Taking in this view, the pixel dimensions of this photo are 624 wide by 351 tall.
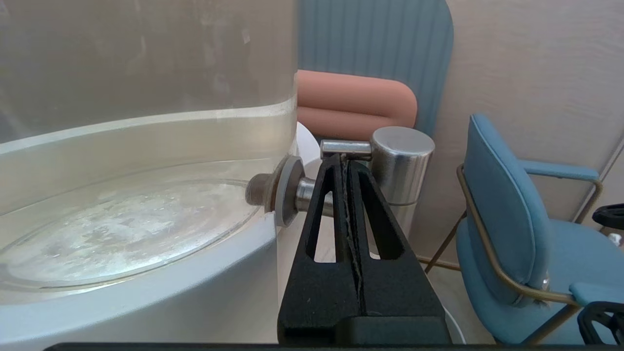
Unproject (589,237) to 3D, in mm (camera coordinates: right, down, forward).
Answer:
(879, 181, 1021)

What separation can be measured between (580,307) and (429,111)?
0.659 meters

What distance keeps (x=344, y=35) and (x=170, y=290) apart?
1.018 metres

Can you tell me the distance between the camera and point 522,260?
24.11 inches

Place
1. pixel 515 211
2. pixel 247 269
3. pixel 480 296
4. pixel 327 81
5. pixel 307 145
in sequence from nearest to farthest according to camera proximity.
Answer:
pixel 247 269 → pixel 307 145 → pixel 515 211 → pixel 480 296 → pixel 327 81

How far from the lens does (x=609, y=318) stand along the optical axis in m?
0.426

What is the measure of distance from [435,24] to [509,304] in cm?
76.0

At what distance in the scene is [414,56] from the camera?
38.37 inches

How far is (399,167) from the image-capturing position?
0.392 feet

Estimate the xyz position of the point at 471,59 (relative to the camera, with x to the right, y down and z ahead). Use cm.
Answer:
(47.3, -36.3, 95.6)

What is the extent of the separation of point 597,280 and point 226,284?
1.131m

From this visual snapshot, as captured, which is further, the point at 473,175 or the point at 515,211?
the point at 473,175

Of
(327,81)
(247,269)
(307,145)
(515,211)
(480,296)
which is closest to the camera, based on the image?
(247,269)

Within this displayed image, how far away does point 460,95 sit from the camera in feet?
3.340

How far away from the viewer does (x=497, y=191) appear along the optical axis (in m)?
0.681

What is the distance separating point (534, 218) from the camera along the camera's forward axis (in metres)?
0.568

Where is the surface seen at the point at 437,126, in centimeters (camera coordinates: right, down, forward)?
(41.8, -18.2, 108.6)

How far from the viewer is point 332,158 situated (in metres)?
0.130

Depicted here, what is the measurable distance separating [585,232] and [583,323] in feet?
2.640

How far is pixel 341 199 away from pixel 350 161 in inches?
1.00

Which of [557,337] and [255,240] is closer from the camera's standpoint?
[255,240]

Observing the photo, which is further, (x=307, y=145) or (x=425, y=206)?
(x=425, y=206)

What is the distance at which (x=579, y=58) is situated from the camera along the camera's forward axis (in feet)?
2.937
